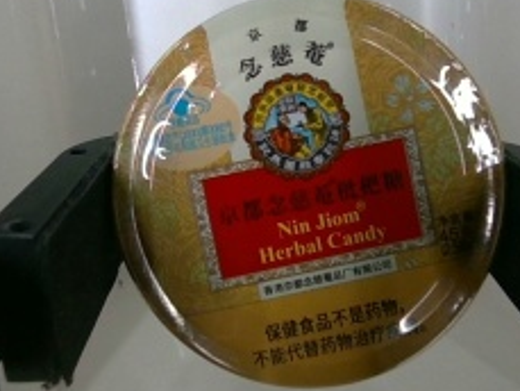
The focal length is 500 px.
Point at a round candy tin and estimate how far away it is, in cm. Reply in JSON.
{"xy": [309, 151], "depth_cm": 8.1}
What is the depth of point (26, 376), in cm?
6.9
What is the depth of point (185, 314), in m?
0.082
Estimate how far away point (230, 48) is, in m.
0.080
